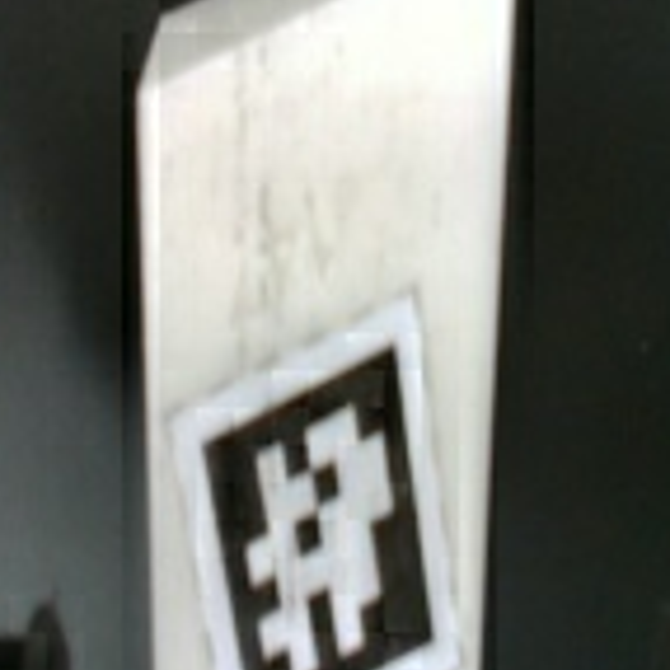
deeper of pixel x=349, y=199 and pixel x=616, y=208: pixel x=616, y=208
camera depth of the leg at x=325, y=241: 69 millimeters
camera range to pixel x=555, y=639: 125 millimeters
